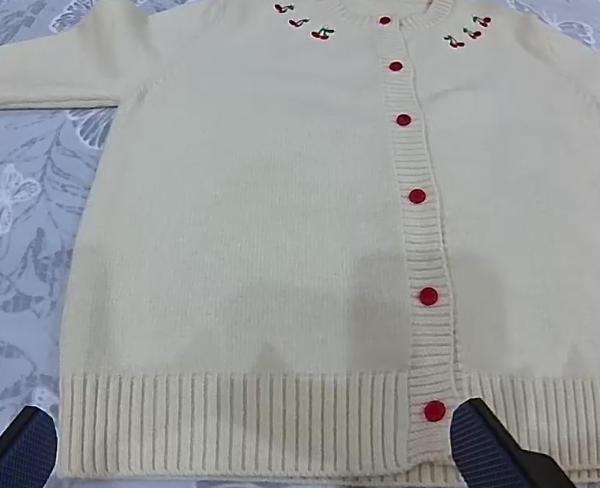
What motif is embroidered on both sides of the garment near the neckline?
Small red cherries with green details are embroidered on both sides near the neckline.
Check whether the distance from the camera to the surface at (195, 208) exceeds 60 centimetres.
No
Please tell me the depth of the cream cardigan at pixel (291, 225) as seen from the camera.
~34.2 centimetres
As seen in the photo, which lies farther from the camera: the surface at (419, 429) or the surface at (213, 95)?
The surface at (213, 95)
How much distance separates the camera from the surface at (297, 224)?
~34.2 centimetres
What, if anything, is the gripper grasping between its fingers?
Nothing is being grasped.
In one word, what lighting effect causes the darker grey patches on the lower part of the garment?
Shadows
